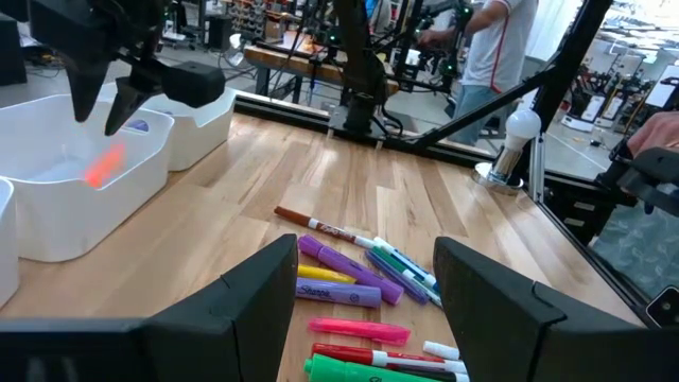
### From the camera's view, which way would the purple marker at (310,245) have to be slid to move it away from the gripper, left or right?
left

### Reading the picture downward from its upper edge, which comes last, the purple marker at (310,245) or the red marker at (362,356)?
the red marker

